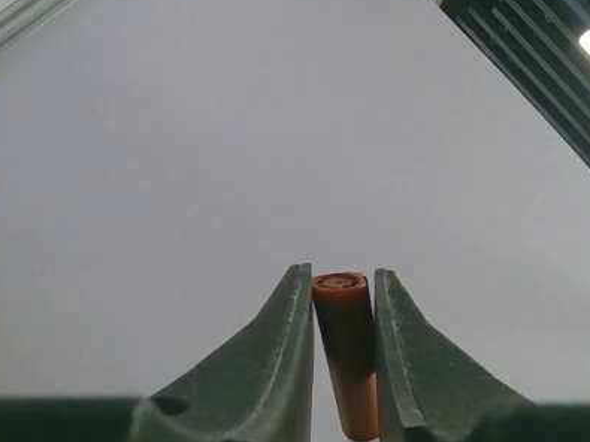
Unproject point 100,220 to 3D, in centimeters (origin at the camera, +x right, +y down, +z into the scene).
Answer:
(-25.7, -0.2, 89.0)

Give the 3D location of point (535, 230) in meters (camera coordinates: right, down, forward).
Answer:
(0.341, 0.014, 0.880)

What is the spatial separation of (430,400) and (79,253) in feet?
2.826

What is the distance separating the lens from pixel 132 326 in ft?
2.848

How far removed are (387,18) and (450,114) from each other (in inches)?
6.67

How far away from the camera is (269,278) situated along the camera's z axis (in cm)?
87.7

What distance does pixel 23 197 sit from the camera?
2.929 feet

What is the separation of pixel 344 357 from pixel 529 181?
821 millimetres

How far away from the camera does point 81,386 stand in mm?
856

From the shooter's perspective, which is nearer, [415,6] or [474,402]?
[474,402]

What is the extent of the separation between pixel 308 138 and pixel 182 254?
23.4 cm

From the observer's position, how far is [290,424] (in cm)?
7.7

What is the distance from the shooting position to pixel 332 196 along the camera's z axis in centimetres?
89.3

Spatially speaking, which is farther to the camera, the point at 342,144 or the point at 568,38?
the point at 568,38

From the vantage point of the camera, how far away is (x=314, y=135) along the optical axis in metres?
0.905

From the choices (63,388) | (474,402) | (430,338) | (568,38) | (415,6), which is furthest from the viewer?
(568,38)

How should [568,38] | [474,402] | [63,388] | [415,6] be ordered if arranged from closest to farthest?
[474,402]
[63,388]
[415,6]
[568,38]

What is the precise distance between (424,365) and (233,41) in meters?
0.889

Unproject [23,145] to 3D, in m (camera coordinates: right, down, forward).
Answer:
(-0.365, -0.103, 0.903)

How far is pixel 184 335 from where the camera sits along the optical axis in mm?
866

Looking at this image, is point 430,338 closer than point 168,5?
Yes

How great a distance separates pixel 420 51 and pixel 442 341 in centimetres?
87.7

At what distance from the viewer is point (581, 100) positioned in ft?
8.927
